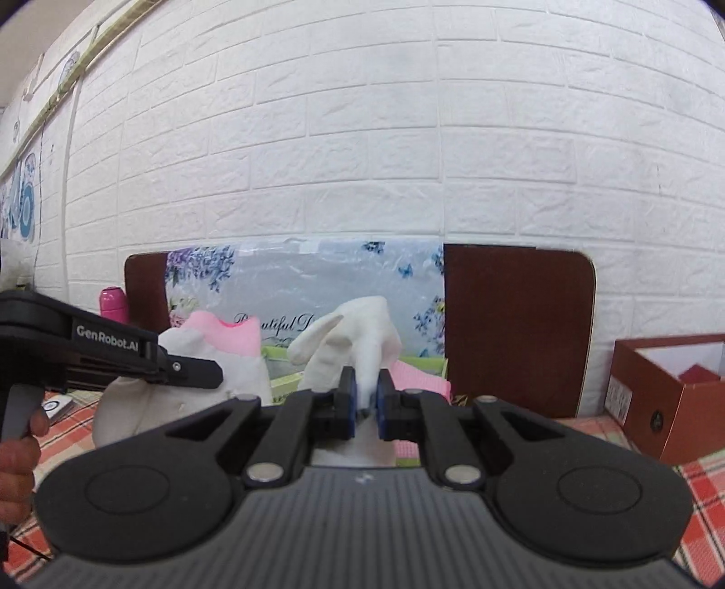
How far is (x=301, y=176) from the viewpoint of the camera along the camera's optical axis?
0.479 meters

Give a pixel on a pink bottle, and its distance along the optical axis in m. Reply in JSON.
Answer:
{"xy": [110, 304], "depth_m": 0.530}

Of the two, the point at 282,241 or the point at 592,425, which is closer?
the point at 592,425

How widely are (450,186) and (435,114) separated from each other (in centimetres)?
10.8

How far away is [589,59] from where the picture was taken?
33.3 cm

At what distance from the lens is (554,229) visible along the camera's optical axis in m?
0.400

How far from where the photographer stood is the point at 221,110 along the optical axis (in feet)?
1.626

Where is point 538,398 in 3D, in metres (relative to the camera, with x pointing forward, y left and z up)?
(0.412, -0.245, -0.145)

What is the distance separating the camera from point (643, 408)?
284mm

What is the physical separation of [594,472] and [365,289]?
0.411 m

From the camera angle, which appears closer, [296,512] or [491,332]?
[296,512]

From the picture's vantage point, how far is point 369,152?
44.8 cm

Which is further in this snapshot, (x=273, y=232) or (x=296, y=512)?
(x=273, y=232)

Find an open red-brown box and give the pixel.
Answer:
(657, 393)

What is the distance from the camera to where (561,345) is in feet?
1.299

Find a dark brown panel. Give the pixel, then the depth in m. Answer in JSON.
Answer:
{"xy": [511, 327], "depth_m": 0.412}

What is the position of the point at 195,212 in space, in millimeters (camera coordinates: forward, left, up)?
(539, 303, 148)

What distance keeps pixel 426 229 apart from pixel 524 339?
0.651 ft

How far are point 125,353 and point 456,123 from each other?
0.457 metres

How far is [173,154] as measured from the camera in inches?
21.09
